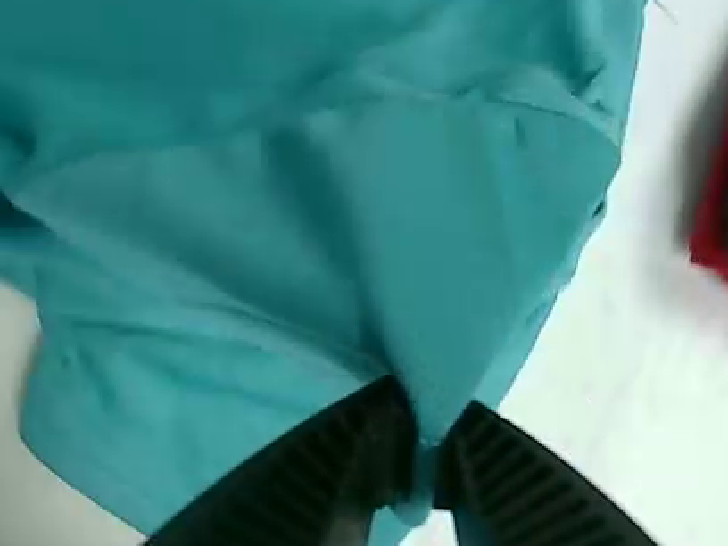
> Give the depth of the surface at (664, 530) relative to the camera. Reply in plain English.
That's 255 mm.
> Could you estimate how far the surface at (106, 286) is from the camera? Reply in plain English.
Roughly 235 mm from the viewpoint.
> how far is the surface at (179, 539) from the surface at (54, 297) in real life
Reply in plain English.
That's roughly 159 mm.
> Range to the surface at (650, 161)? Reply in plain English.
The camera is 238 mm from the surface at (650, 161).
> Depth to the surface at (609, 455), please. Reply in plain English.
It's about 252 mm away.
